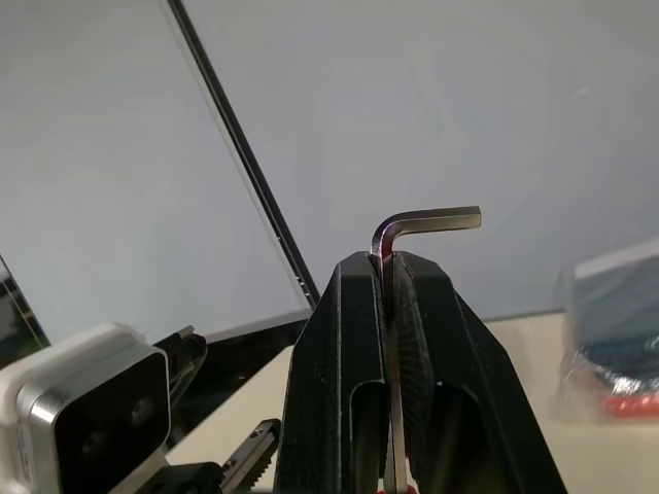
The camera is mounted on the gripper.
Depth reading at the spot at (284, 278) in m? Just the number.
1.014
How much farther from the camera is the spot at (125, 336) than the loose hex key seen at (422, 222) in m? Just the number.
0.036
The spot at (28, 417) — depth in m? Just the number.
0.105
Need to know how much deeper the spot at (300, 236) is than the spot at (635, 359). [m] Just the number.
0.609
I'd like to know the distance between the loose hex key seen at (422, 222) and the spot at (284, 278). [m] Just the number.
0.929
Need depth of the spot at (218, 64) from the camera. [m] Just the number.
0.856
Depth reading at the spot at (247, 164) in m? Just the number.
0.920
